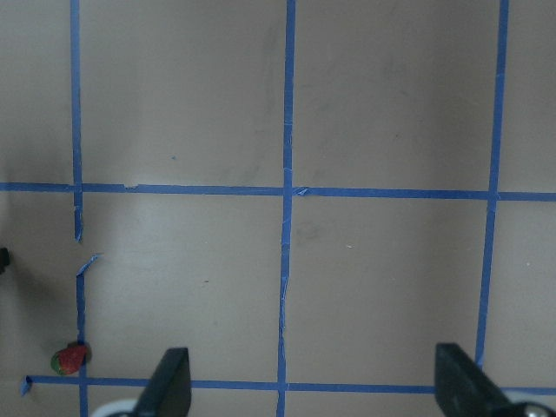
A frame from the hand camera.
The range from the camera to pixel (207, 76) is 17.7 inches.
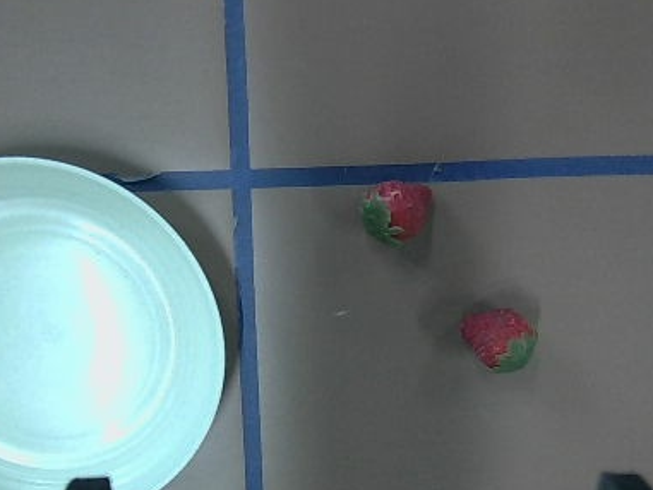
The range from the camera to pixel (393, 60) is 15.8 inches.
